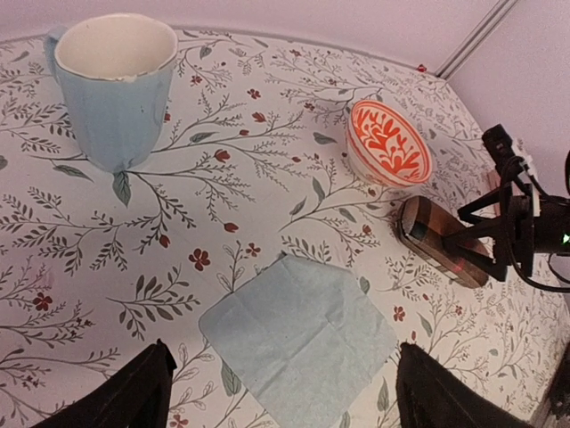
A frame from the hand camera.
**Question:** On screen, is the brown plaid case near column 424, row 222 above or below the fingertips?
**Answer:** above

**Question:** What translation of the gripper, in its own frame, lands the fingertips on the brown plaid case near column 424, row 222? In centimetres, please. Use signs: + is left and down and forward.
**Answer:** [-15.1, 5.4, 20.4]

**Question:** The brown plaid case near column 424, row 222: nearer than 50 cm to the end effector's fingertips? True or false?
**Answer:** true

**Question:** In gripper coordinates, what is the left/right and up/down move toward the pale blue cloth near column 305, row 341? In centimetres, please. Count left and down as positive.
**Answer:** [-1.8, 10.7]

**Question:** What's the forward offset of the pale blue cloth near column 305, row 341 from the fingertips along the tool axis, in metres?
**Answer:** 0.099

